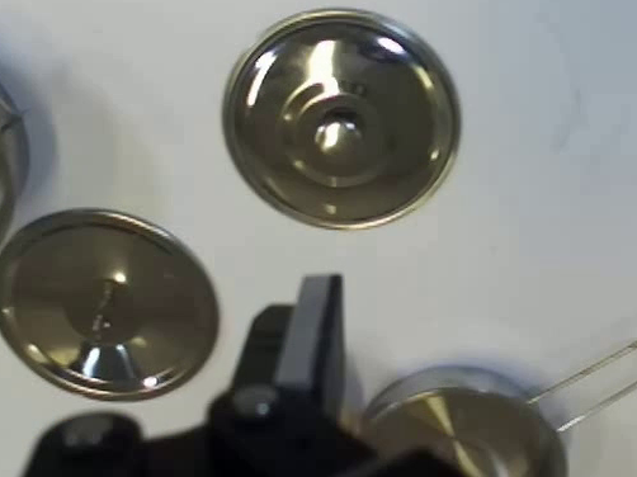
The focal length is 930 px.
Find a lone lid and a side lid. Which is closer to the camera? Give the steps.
Lone lid: pixel (341, 121), depth ≈ 35.8 cm
Side lid: pixel (104, 305), depth ≈ 40.1 cm
Compare the depths: 35.8 < 40.1
Closer to the camera: lone lid
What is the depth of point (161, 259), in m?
0.390
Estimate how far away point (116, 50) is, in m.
0.355
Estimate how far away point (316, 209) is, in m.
0.375
